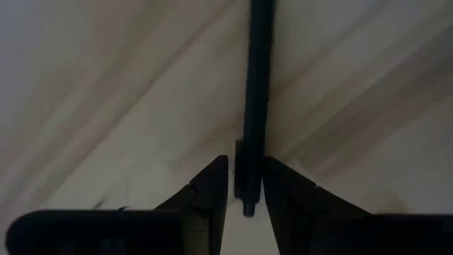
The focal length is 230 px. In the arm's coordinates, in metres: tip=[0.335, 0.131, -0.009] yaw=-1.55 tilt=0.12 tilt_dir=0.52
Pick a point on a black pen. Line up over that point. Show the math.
Black pen: at (255, 100)
Where the gripper would land: (249, 169)
Gap right in the picture ≈ 0.002 m
Gap up in the picture ≈ 0.034 m
Picture right, in the arm's axes = (cos(yaw), sin(yaw)) = (cos(-1.55), sin(-1.55)) = (0.021, -1.000)
Picture up, in the arm's axes = (-sin(yaw), cos(yaw)) = (1.000, 0.021)
Move = gap right × picture right + gap up × picture up = 0.002 × (0.021, -1.000) + 0.034 × (1.000, 0.021) = (0.034, -0.001) m
New position = tip + move = (0.335, 0.131) + (0.034, -0.001) = (0.369, 0.130) m
Distance to move = √(0.034² + (-0.001)²) = 0.034 m
Already lined up (within 0.02 m)? 0.034 ≥ 0.02, so no
